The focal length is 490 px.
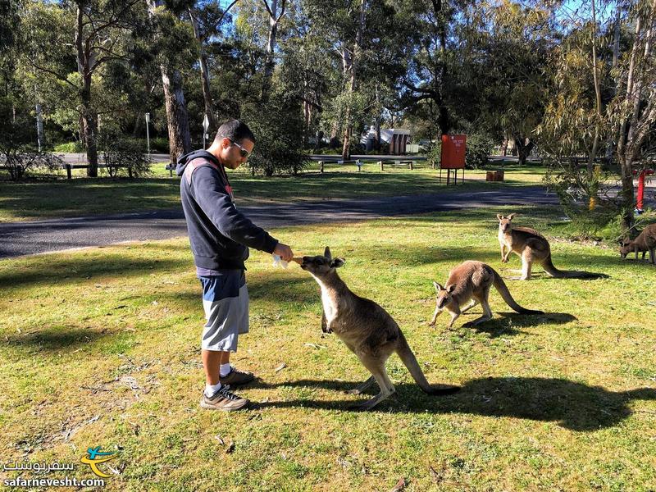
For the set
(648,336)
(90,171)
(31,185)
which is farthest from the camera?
(90,171)

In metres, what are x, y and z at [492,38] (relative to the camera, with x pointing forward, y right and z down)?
(10.48, 3.49, -4.39)

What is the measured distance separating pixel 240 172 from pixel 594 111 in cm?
1828

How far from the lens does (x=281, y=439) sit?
3.06 meters

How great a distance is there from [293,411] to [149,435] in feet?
3.04

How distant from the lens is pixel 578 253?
318 inches

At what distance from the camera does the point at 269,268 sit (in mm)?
7020

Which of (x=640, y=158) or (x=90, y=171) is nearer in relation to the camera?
(x=640, y=158)

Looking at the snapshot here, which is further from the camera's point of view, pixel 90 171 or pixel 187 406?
pixel 90 171

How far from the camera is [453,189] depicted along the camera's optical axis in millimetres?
19047

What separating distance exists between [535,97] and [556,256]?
142 inches

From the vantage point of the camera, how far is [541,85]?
9664 mm

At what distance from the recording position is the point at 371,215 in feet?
40.5

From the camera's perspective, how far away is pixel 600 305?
17.9 feet

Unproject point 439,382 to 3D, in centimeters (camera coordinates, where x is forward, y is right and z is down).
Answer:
(379, 86, 105)

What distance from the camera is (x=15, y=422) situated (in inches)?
124

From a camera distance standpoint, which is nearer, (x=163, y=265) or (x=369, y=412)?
(x=369, y=412)

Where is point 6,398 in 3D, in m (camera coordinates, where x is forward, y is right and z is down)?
(3.42, -2.22, 1.06)

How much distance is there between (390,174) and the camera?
26031mm

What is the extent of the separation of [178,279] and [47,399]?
9.76ft

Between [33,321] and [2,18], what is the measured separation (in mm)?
14303

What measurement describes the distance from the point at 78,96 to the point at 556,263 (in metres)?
19.1

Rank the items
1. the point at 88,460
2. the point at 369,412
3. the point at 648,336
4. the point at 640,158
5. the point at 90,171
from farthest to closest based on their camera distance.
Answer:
the point at 90,171, the point at 640,158, the point at 648,336, the point at 369,412, the point at 88,460
